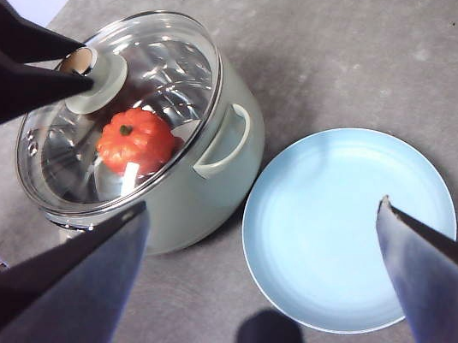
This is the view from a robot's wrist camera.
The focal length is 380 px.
If we only count the gripper's forward direction, how far is the blue plate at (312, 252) from the fingertips? Answer: 0.199 metres
Work out how far the gripper fingertips are from the pumpkin. Answer: 0.299 metres
left or right to line up w/ the blue plate? Answer: right
How far across, left or right, is the lid at (172, 73) from the jaws? Answer: 0.111 metres to the left
what's the forward distance to the lid at (172, 73) from the fingertips along the gripper's pointing direction Answer: 0.356 metres
